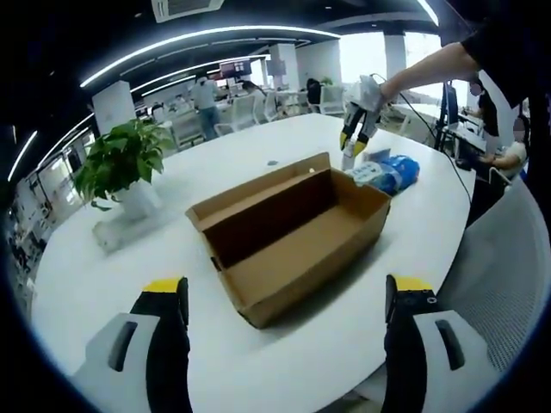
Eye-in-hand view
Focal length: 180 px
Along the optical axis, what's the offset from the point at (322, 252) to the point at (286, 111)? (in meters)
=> Around 3.872 m deeper.
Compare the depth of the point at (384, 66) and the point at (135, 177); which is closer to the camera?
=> The point at (135, 177), I think.
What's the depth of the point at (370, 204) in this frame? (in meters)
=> About 0.326 m.
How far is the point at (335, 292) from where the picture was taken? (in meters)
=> Approximately 0.253 m.
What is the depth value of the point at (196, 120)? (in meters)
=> 2.719 m or so.
